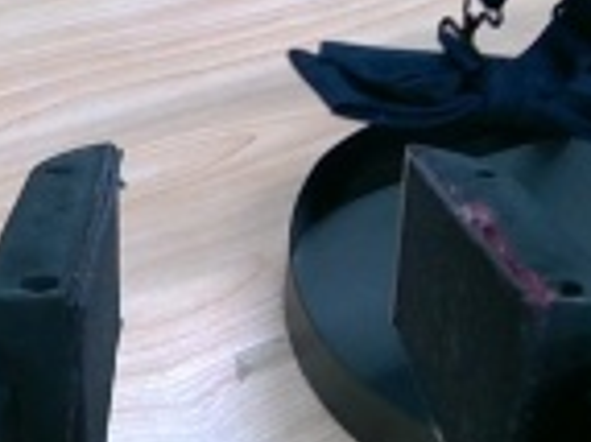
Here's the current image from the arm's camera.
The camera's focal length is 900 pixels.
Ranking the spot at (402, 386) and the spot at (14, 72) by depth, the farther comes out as the spot at (14, 72).
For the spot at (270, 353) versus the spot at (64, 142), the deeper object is the spot at (64, 142).
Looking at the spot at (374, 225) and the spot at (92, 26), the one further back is the spot at (92, 26).
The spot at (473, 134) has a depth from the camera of 384 millimeters.
